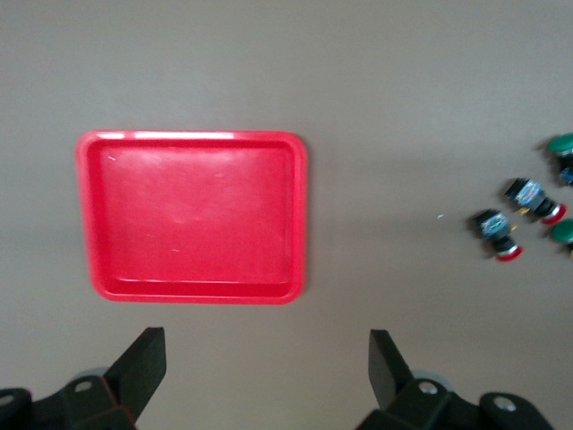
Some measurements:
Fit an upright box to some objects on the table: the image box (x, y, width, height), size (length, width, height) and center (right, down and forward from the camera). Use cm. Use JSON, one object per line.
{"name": "red plastic tray", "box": [76, 131, 230, 174], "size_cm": [33.2, 26.5, 3.0], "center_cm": [-14.1, 0.7, 53.5]}

